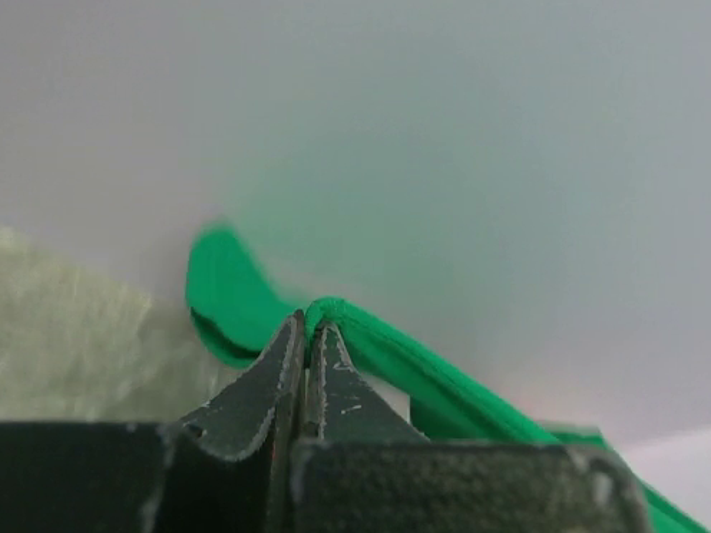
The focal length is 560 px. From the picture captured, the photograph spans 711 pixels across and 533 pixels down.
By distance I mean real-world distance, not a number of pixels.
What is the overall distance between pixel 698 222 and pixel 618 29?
0.234 metres

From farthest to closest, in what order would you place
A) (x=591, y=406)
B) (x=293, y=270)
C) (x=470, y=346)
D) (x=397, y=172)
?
(x=591, y=406)
(x=470, y=346)
(x=293, y=270)
(x=397, y=172)

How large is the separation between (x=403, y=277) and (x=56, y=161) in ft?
1.183

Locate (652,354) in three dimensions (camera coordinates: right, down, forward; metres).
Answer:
(0.374, 0.111, 0.715)

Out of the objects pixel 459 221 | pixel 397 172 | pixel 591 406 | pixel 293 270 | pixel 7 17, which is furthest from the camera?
pixel 591 406

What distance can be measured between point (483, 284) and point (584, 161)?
18.5 centimetres

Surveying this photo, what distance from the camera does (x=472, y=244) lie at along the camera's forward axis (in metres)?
0.566

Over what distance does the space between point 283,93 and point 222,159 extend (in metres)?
0.092

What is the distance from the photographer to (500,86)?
0.425 meters

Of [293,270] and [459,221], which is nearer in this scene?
[459,221]

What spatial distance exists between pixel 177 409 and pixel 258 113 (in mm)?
344

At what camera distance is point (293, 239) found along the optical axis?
22.56 inches

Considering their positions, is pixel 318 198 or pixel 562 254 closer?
pixel 318 198

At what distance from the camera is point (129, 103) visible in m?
0.449

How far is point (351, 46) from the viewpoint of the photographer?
0.404 meters

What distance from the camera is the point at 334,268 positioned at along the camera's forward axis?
1.990 feet

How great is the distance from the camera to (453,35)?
0.395 metres

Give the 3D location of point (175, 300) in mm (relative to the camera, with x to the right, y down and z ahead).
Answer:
(-215, 40, 663)

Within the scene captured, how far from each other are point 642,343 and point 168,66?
0.616 metres

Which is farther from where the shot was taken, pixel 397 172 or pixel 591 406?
pixel 591 406

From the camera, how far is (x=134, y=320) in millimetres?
624

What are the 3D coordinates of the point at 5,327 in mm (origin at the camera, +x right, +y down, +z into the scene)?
(-339, 59, 527)

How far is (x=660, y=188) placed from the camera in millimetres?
499
